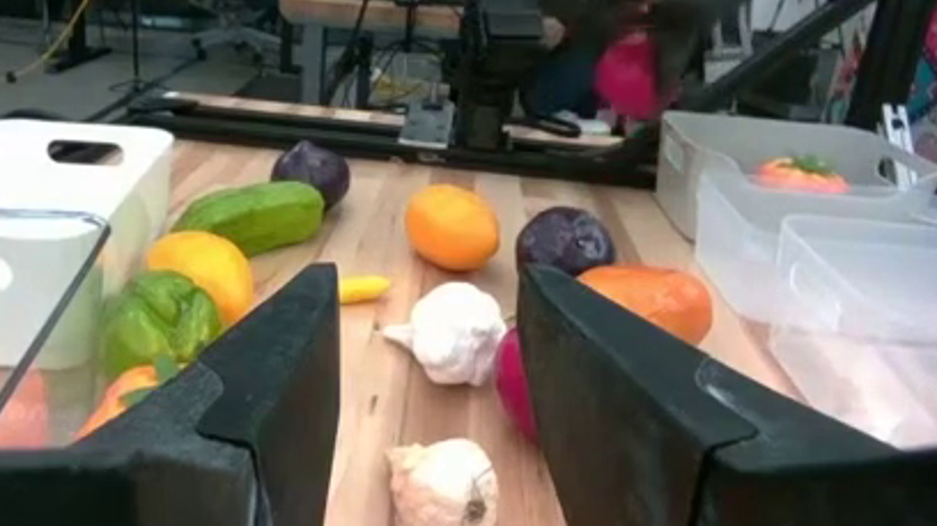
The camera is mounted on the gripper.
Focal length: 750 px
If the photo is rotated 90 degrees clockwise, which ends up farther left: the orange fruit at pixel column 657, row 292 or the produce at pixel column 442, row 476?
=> the produce
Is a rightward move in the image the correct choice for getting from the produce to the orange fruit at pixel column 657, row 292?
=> yes
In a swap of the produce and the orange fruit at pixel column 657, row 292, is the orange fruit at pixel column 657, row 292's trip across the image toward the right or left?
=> left
